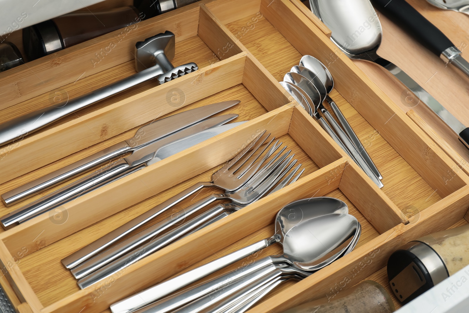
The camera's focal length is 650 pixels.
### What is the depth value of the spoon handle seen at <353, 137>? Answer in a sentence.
The spoon handle seen at <353, 137> sits about 567mm away.

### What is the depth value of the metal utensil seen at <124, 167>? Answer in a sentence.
The metal utensil seen at <124, 167> sits about 518mm away.

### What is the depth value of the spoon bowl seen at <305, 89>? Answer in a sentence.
The spoon bowl seen at <305, 89> sits about 592mm away.

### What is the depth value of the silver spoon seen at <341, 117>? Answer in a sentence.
The silver spoon seen at <341, 117> sits about 580mm away.

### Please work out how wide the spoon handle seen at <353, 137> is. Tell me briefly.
About 6mm, judging by the image.

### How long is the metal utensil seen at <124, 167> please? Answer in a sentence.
My estimate is 208mm.

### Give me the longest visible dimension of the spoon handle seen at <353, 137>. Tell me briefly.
close to 86mm

